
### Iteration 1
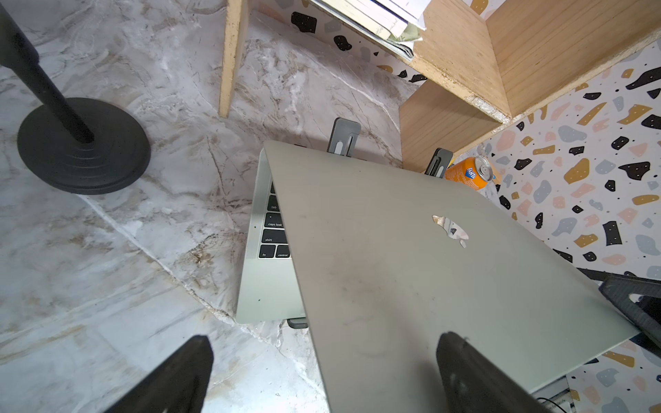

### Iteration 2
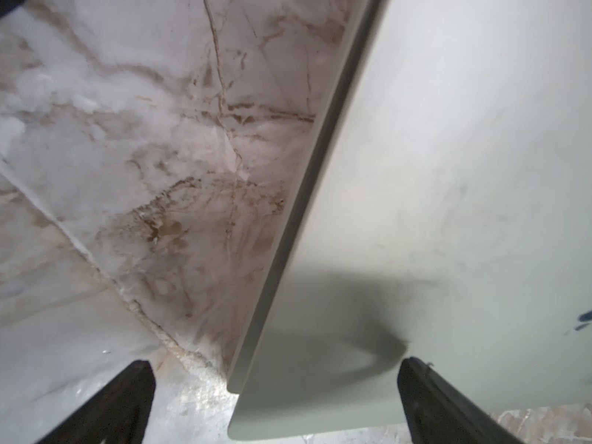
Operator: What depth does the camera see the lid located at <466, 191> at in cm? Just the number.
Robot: 6.9
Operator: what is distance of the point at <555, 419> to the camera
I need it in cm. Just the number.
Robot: 23.7
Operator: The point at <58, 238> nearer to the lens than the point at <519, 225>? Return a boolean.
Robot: False
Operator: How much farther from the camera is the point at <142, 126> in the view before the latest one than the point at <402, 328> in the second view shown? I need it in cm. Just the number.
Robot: 21.6
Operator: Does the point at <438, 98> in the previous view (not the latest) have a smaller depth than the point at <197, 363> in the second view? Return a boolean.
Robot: False
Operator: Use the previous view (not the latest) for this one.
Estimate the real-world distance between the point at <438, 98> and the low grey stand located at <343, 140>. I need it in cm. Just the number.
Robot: 31.7
